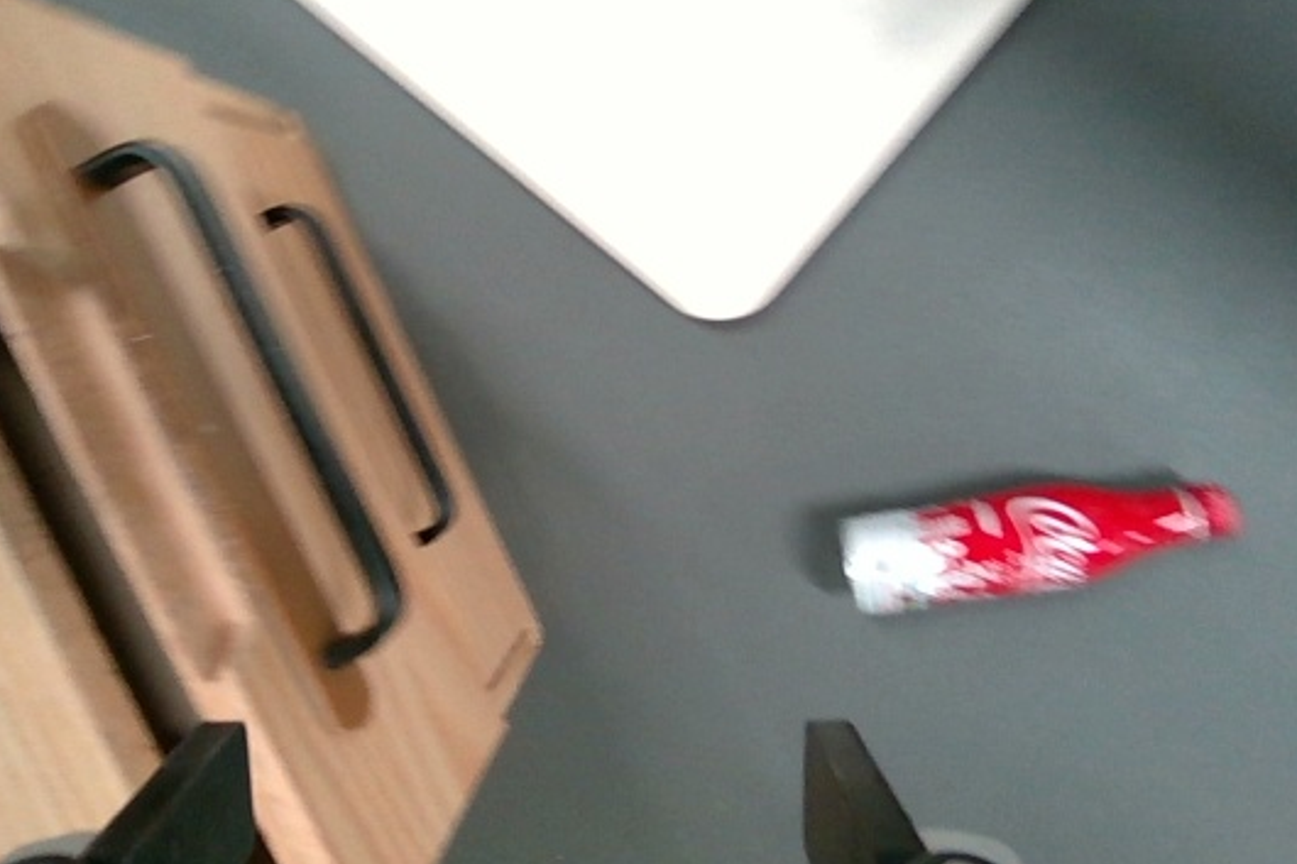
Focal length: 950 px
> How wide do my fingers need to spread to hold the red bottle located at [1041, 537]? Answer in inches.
2.1 in
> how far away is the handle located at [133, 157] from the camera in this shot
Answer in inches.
10.9 in
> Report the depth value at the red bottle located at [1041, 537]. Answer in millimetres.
472 mm
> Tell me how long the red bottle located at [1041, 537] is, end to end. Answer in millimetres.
204 mm
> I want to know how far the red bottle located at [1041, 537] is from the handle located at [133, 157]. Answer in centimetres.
43.6 cm
